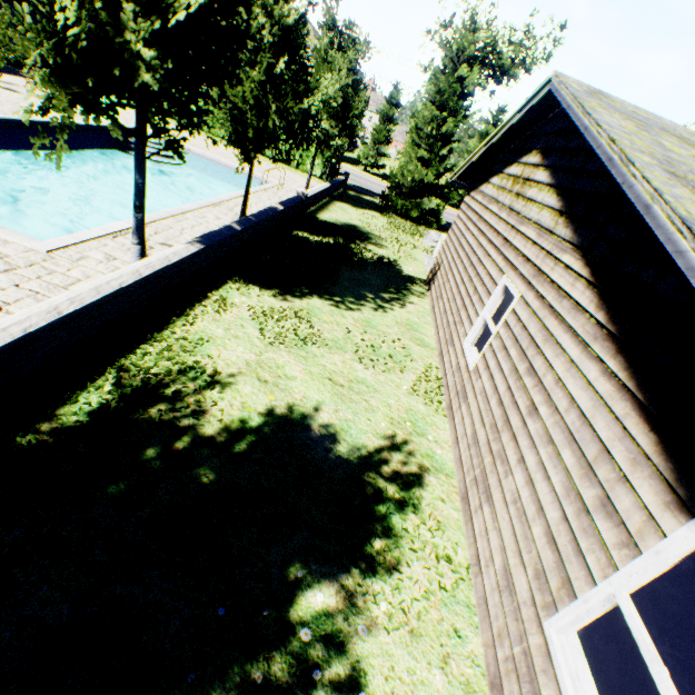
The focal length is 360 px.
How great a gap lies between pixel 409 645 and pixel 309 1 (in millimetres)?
13758

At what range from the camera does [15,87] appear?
16938mm

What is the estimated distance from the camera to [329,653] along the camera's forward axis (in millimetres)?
3172

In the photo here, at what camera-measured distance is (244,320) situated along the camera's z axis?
7114 mm

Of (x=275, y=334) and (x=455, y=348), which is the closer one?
(x=275, y=334)

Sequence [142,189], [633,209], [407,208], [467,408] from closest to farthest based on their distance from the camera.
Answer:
[633,209] → [467,408] → [142,189] → [407,208]

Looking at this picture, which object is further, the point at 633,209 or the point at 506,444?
the point at 506,444

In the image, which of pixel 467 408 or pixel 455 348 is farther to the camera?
pixel 455 348

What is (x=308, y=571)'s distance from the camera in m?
3.68

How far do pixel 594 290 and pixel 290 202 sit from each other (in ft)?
37.5

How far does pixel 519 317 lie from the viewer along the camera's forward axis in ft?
17.7

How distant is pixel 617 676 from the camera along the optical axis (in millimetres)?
3835

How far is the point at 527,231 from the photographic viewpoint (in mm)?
6264

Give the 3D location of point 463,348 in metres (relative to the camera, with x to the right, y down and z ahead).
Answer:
(2.35, 0.02, 7.22)

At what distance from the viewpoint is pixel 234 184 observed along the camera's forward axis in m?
19.8

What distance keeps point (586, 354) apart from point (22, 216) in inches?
639

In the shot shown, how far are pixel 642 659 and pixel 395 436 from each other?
12.5ft

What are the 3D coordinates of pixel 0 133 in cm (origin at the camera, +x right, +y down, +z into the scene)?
(-1211, -745, 1251)

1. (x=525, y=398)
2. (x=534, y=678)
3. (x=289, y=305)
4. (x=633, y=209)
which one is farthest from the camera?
(x=289, y=305)

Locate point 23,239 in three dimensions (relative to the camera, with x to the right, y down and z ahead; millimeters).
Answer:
(-6108, -2036, 6765)

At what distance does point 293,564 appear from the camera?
12.1 ft

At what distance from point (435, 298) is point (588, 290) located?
7.14 m

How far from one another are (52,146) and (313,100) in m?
11.7
